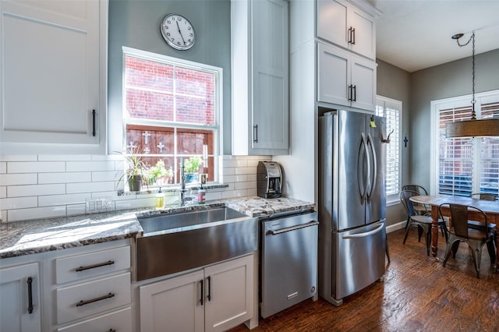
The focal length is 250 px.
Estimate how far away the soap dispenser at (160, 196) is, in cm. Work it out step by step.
Opposite edges: (160, 187), (159, 208)
Physical size ≈ 17.8 cm
Size in the image = √((160 - 159)² + (208 - 187)²) = 21 px
Distance = focal length × physical size / size in the image = 250 × 17.8 / 21 = 211.9 cm
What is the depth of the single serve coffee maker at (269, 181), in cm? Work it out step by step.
Opposite edges: (269, 161), (269, 198)
Physical size ≈ 37.7 cm
Size in the image = 198 - 161 = 37 px
Distance = focal length × physical size / size in the image = 250 × 37.7 / 37 = 254.7 cm
